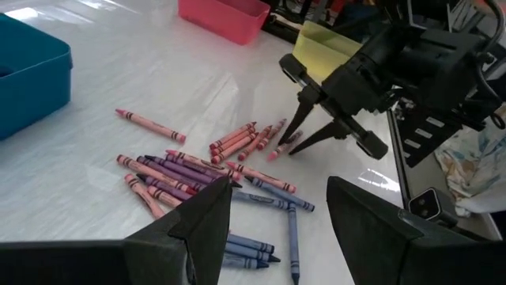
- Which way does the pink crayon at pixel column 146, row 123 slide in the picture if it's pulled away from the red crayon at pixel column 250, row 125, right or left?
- Left
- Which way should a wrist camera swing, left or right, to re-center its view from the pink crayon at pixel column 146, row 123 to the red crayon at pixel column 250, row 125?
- Right
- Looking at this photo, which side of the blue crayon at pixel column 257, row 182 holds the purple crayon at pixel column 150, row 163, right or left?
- Left
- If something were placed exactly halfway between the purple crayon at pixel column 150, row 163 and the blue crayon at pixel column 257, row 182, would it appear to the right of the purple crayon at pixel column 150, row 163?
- Yes
